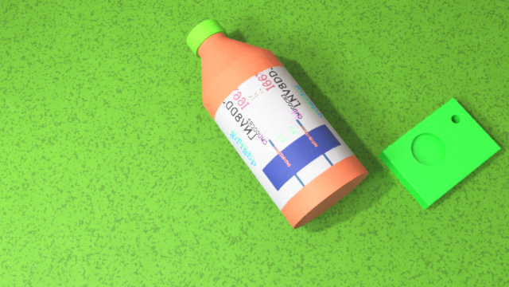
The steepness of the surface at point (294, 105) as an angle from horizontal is 24 degrees.
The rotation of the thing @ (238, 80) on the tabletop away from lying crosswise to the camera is 55 degrees.
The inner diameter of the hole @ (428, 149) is 0.027 m.
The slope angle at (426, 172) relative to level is 0 degrees.
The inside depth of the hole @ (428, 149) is 0.005 m.
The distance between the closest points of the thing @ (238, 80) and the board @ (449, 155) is 0.031 m.
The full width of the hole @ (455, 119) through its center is 0.007 m.
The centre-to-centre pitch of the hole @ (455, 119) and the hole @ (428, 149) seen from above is 0.035 m.
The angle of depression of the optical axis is 71 degrees.
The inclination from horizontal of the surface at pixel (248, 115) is 31 degrees.
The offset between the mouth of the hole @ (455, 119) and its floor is 0.011 m.
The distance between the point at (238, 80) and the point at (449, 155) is 0.175 m.
